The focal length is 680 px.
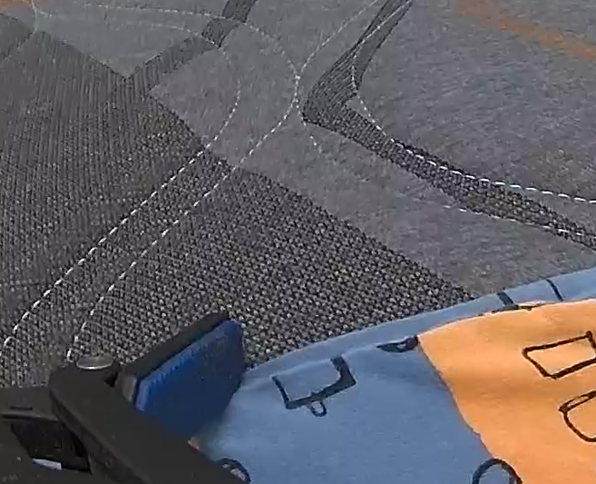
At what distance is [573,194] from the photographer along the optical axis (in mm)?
205

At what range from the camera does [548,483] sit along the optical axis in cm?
11.4

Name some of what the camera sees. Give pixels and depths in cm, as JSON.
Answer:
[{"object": "quilted grey-and-orange mattress", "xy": [361, 11], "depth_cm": 32.2}, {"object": "pants", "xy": [516, 409], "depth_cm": 13.6}]

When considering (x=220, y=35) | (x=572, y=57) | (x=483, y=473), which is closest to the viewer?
(x=483, y=473)

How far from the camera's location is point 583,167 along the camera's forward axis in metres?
0.213

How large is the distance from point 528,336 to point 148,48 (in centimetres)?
23.6

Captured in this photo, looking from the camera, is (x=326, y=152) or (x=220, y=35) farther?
(x=220, y=35)

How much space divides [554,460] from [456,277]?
0.228ft

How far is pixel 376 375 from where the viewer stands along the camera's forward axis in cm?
14.7

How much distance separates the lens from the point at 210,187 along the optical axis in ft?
0.752

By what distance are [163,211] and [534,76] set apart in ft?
0.513

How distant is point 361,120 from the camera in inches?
9.82

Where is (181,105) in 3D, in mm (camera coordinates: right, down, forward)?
(-48, -53, 269)

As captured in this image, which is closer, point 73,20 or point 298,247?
point 298,247

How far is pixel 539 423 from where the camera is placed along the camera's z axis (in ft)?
0.432

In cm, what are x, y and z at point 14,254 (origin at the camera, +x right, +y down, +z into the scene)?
(-9.6, 0.6, 21.4)

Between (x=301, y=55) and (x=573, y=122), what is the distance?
0.123 m

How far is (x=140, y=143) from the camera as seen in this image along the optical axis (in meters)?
0.252
